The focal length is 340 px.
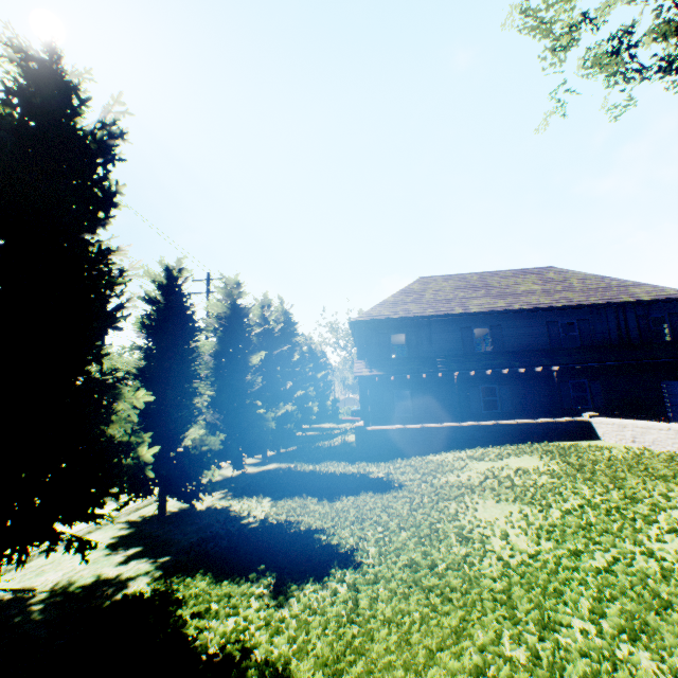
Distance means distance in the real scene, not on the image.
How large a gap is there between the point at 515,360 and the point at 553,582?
55.2 feet

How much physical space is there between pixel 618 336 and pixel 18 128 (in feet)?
87.3

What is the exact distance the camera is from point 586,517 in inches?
237

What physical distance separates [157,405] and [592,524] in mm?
12190

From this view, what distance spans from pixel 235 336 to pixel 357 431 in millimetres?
7717

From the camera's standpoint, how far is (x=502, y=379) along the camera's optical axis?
19969 mm

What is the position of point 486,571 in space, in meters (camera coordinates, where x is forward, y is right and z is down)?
(4.74, 2.07, 3.25)

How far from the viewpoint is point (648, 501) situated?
257 inches

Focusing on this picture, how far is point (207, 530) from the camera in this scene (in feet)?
32.4

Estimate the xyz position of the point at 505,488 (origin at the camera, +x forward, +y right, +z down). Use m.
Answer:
(8.40, 4.13, 3.71)

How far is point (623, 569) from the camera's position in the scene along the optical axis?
4.31m

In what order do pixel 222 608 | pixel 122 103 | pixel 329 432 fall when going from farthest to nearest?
1. pixel 329 432
2. pixel 122 103
3. pixel 222 608

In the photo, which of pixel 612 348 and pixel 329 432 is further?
pixel 329 432

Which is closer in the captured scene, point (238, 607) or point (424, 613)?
point (424, 613)

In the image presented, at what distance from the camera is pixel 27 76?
6.79 m

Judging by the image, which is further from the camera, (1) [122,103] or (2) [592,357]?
(2) [592,357]

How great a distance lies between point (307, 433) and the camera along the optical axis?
29.4 meters

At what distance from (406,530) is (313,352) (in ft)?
111

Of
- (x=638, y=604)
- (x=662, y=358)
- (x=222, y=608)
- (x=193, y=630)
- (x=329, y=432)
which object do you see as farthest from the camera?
(x=329, y=432)

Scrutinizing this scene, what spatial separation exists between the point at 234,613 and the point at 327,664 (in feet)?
6.51

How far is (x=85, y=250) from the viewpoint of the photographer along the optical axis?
7066 millimetres

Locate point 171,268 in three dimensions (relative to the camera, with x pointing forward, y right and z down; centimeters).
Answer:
(1302, -645, -271)

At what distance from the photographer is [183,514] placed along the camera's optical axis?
38.3 ft
